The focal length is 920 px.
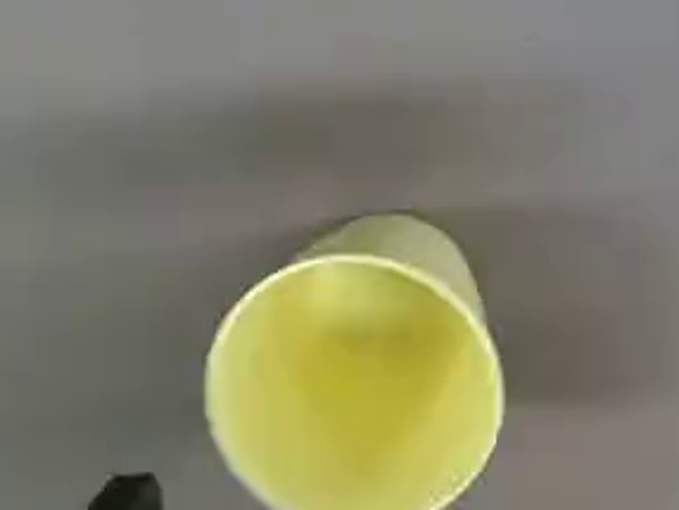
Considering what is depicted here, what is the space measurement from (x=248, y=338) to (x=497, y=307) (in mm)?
92

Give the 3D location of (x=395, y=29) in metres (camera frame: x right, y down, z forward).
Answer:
(0.018, -0.072, 0.290)

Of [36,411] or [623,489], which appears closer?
[623,489]

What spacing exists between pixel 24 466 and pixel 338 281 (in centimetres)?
13.8

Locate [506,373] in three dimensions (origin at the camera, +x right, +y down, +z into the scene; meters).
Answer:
(0.058, 0.041, 0.319)

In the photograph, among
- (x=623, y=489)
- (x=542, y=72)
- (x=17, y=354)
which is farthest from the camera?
(x=17, y=354)

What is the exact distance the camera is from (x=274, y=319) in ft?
0.938

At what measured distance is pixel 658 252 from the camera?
0.972ft

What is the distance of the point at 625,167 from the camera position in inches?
11.40

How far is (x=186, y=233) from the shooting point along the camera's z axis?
32.4 centimetres

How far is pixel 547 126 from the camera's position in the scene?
0.953 ft

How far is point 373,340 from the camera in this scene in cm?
31.6

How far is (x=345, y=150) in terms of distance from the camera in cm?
30.5

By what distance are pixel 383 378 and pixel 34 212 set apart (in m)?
0.131

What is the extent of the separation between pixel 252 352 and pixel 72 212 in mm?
98

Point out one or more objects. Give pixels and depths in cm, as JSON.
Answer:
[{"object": "yellow IKEA cup", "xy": [357, 387], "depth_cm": 30.0}]

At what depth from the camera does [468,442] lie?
0.247 metres

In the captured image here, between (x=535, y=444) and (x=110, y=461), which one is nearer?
(x=535, y=444)
